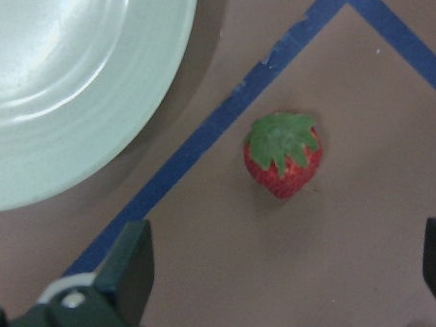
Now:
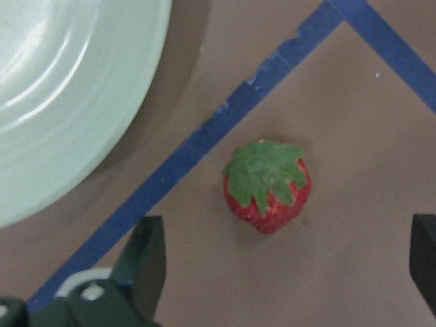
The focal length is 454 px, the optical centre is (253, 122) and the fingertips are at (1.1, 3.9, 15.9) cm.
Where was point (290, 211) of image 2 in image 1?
[305, 172]
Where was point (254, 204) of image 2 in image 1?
[273, 167]
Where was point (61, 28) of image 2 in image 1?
[95, 19]
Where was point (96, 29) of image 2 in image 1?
[127, 18]
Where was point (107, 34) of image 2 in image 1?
[137, 22]
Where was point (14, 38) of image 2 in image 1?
[52, 29]
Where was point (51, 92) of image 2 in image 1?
[88, 77]
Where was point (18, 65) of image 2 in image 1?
[57, 53]
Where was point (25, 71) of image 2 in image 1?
[63, 58]
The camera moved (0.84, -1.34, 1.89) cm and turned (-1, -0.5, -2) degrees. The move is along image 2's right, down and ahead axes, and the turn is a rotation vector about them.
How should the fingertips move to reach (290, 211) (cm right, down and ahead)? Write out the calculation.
In image 1: (305, 172)
Lens distortion: small
With the camera's turn undone = (305, 172) rotated by (1, 0.5, 2) degrees = (307, 166)
Shift in y = 166 − 211 = -45 px
Pixels from centre = 166 − 122 = 44 px
Depth = (focal length × move down − pixels from centre × move ahead) ÷ shift = (454 × (-1.34) − 44 × 1.89) ÷ (-45) = (-608.36 − 83.16) ÷ (-45) = -691.52 ÷ (-45) = 15.4 cm
Right of the camera = (x − centre x) × depth ÷ focal length = (290 − 253) × 15.4 ÷ 454 = 1.3 cm
Down from the camera = (y − centre y) × depth ÷ focal length = (211 − 122) × 15.4 ÷ 454 = 3.0 cm
Offset = (right, down, depth) − fingertips = (1.3, 3.0, 15.4) − (1.1, 3.9, 15.9) = (0.2, -0.9, -0.5) cm
Would the fingertips close on that exact spot? yes
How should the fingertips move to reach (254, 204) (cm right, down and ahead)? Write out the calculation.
In image 1: (273, 167)
Lens distortion: small
With the camera's turn undone = (273, 167) rotated by (1, 0.5, 2) degrees = (275, 160)
Shift in y = 160 − 204 = -44 px
Pixels from centre = 160 − 122 = 38 px
Depth = (focal length × move down − pixels from centre × move ahead) ÷ shift = (454 × (-1.34) − 38 × 1.89) ÷ (-44) = (-608.36 − 71.82) ÷ (-44) = -680.18 ÷ (-44) = 15.5 cm
Right of the camera = (x − centre x) × depth ÷ focal length = (254 − 253) × 15.5 ÷ 454 = 0.0 cm
Down from the camera = (y − centre y) × depth ÷ focal length = (204 − 122) × 15.5 ÷ 454 = 2.8 cm
Offset = (right, down, depth) − fingertips = (0.0, 2.8, 15.5) − (1.1, 3.9, 15.9) = (-1.1, -1.1, -0.4) cm
Would the fingertips close on that exact spot? maybe
